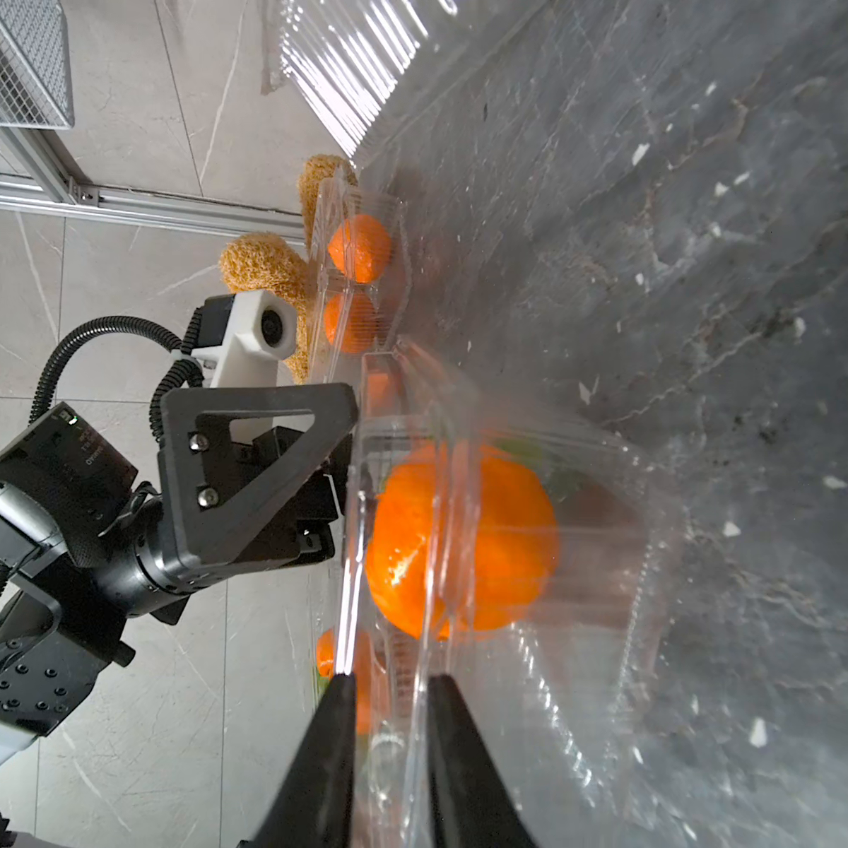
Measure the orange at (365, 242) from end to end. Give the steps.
Real size ≈ 5.5 cm
Edges: (344, 274), (379, 222)
Size in pixels = √((379 − 344)² + (274 − 222)²) = 63 px
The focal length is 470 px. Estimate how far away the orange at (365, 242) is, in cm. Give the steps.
Depth = focal length × real size ÷ size in pixels = 470 × 5.5 ÷ 63 = 41.0 cm
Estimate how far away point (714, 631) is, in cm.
12.6
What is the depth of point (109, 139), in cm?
61.0
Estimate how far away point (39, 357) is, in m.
0.707
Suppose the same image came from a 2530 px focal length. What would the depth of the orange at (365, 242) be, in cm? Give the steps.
Depth = focal length × real size ÷ size in pixels = 2530 × 5.5 ÷ 63 = 220.9 cm
